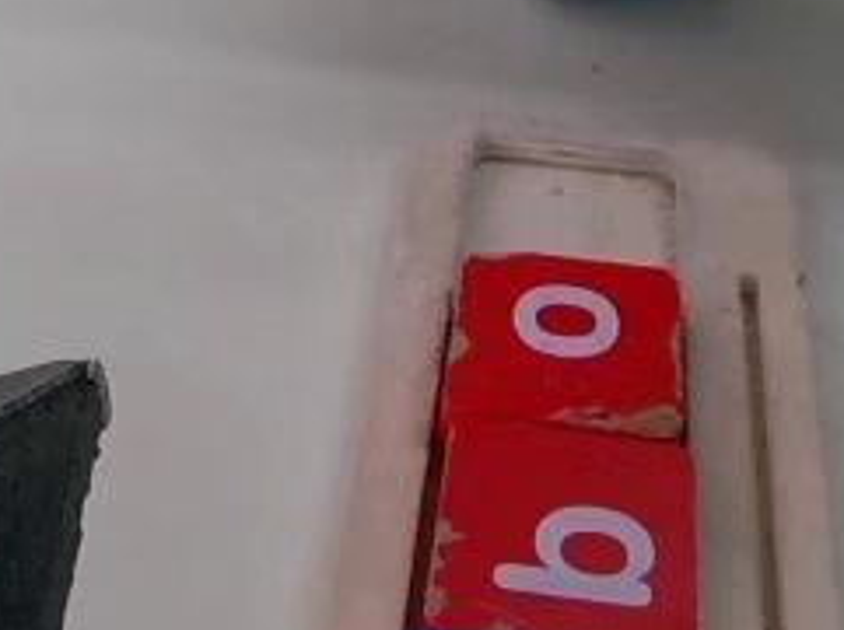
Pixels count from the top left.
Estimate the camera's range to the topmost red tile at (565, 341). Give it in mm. roughly 184 mm
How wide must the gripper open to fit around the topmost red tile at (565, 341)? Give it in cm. roughly 3.0 cm
